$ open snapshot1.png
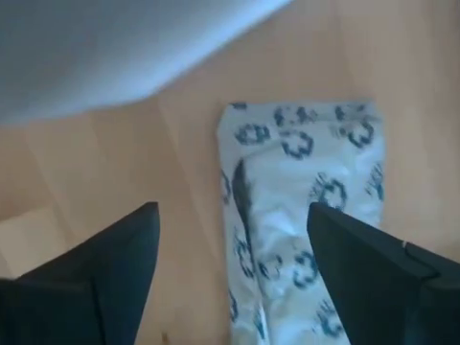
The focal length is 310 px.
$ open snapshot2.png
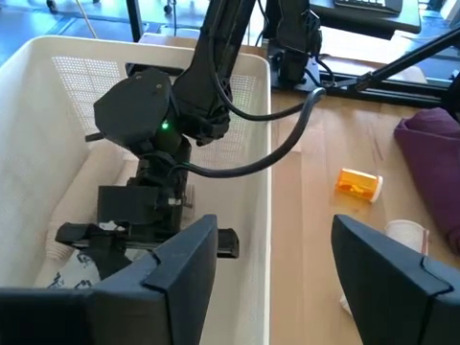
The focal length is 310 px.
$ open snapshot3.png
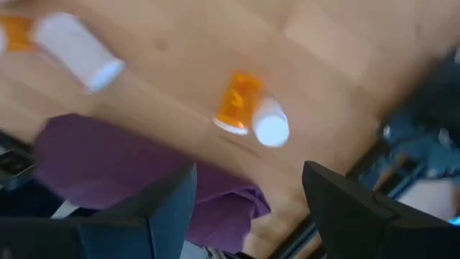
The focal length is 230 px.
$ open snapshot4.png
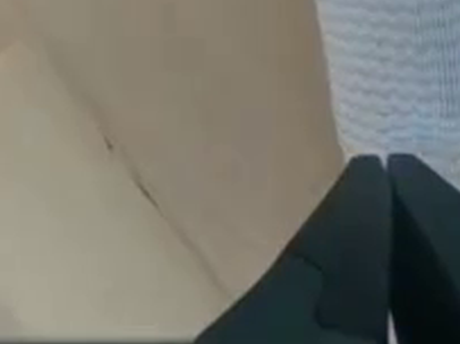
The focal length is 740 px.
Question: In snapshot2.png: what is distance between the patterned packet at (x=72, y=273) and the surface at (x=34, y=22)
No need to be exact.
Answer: distance from the patterned packet at (x=72, y=273) to the surface at (x=34, y=22) is roughly 3183 millimeters

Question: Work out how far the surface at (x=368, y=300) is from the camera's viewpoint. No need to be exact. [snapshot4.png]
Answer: The surface at (x=368, y=300) sits 66 millimeters from the camera.

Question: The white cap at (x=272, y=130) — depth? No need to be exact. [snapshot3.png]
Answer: The distance from the camera to the white cap at (x=272, y=130) is 233 millimeters.

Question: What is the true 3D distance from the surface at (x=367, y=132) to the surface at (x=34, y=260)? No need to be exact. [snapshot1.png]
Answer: From the surface at (x=367, y=132) to the surface at (x=34, y=260) it is 238 millimeters.

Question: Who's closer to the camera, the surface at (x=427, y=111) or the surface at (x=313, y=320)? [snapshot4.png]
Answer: From the camera's viewpoint, the closer of the surface at (x=427, y=111) and the surface at (x=313, y=320) is the surface at (x=313, y=320).

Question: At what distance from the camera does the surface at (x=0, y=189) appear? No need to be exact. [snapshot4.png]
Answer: Looking through the camera, the surface at (x=0, y=189) is about 168 millimeters away.

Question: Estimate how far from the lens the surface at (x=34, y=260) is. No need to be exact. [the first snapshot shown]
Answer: The distance from the camera to the surface at (x=34, y=260) comes out to 202 millimeters.

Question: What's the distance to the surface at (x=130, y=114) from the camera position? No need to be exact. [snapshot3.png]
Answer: Relative to the camera, the surface at (x=130, y=114) sits at a depth of 315 millimeters.

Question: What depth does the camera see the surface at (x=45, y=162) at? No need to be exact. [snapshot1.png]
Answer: Measured from the camera, the surface at (x=45, y=162) is 194 millimeters away.

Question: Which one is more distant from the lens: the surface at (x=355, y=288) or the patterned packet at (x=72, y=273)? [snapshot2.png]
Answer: Of the surface at (x=355, y=288) and the patterned packet at (x=72, y=273), the one sitting further away is the patterned packet at (x=72, y=273).

